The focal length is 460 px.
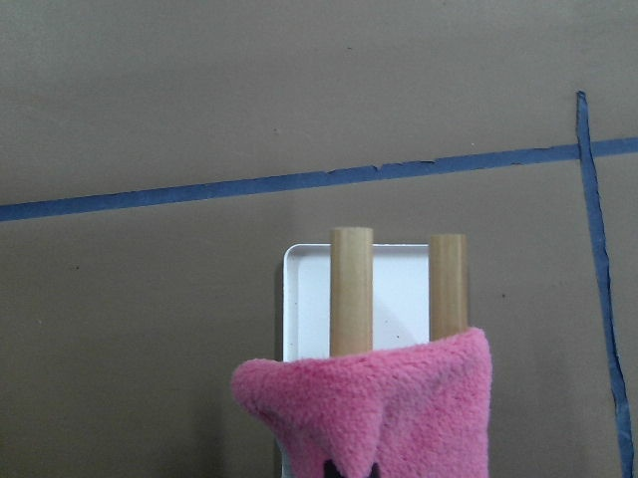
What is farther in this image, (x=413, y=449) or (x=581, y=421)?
(x=581, y=421)

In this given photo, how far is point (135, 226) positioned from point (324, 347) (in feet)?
0.461

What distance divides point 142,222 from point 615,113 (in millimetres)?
311

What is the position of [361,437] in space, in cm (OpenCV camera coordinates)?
(1.3, 5.9, 13.9)

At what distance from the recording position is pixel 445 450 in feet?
0.496

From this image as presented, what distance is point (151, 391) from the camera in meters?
0.287

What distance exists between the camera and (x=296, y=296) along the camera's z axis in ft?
0.948

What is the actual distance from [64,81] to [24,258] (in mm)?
115

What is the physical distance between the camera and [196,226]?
0.956 feet

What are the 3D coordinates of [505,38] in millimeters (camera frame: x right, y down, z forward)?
(120, -132, 299)

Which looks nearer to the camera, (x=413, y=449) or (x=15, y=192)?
(x=413, y=449)

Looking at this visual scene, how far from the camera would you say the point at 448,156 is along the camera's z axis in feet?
0.969

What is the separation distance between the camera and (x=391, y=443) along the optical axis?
0.478ft

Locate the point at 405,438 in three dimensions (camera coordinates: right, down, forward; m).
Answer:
(0.027, 0.063, 0.147)

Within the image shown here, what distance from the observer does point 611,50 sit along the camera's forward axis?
0.299 m

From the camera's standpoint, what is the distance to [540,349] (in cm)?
29.1

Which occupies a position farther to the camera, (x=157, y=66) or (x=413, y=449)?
(x=157, y=66)

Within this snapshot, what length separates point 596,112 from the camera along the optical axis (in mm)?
298

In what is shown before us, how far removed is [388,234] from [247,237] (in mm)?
89

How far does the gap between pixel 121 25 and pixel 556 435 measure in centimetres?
37.9

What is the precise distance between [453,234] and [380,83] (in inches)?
4.22
